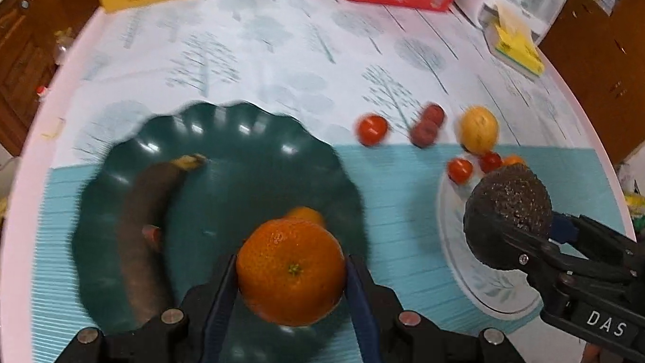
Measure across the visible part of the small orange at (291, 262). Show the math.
True span ≈ 4.3 cm
Endpoints: (291, 217), (291, 326)
Span in pixels = 326 - 217 = 109 px
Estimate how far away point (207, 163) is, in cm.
25.4
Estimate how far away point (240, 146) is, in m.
0.262
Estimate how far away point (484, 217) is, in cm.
13.6
